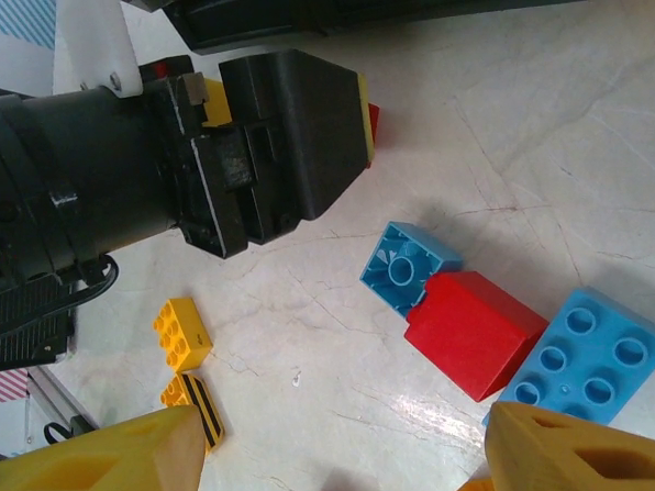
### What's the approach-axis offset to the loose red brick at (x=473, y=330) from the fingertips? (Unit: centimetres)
6.2 cm

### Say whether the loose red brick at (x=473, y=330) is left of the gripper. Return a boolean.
False

